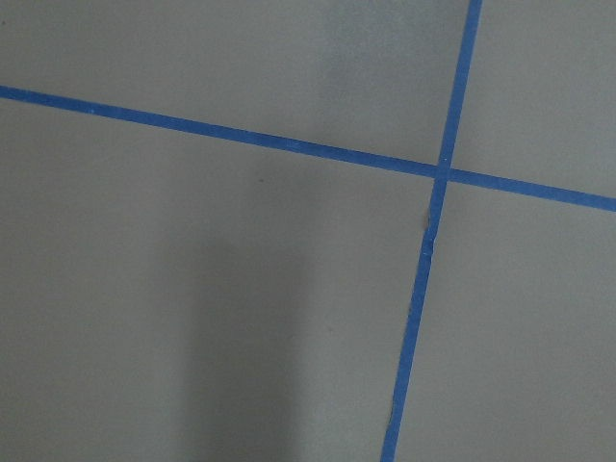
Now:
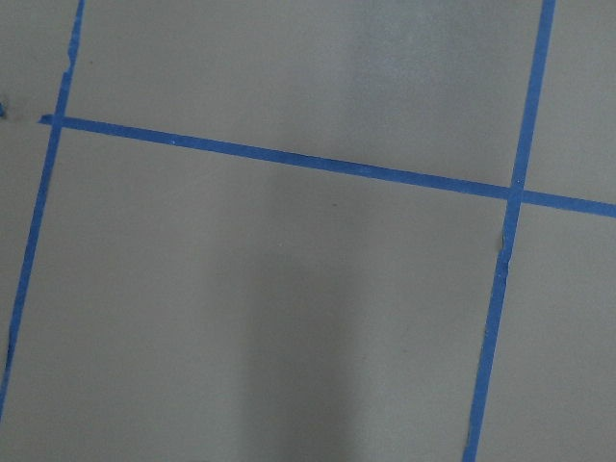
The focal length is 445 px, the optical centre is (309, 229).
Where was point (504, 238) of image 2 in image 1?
[431, 216]
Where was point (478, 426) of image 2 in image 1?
[401, 404]
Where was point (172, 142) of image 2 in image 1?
[91, 111]
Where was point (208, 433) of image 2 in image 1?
[127, 417]
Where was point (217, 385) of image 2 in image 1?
[136, 367]
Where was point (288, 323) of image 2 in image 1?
[212, 302]
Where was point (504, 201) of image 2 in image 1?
[431, 179]
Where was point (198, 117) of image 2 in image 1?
[119, 85]
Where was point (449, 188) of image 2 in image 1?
[378, 165]
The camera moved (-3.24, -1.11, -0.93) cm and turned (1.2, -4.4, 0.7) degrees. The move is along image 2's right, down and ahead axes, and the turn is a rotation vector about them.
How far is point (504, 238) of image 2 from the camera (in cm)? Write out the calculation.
In image 1: (431, 216)
Lens distortion: small
Corrected for the turn = (431, 216) rotated by (-1.2, 4.4, -0.7) degrees = (468, 223)
Parallax in x = 468 - 504 = -36 px
Pixels from centre = 468 - 309 = 159 px
Depth = (focal length * move right - pixels from centre * move ahead) / parallax = (445 * (-3.24) - 159 * (-0.93)) / (-36) = (-1441.8 - (-147.87)) / (-36) = -1293.93 / (-36) = 35.9 cm
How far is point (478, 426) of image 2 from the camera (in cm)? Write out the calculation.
In image 1: (401, 404)
Lens distortion: small
Corrected for the turn = (401, 404) rotated by (-1.2, 4.4, -0.7) degrees = (441, 417)
Parallax in x = 441 - 478 = -37 px
Pixels from centre = 441 - 309 = 132 px
Depth = (focal length * move right - pixels from centre * move ahead) / parallax = (445 * (-3.24) - 132 * (-0.93)) / (-37) = (-1441.8 - (-122.76)) / (-37) = -1319.04 / (-37) = 35.6 cm
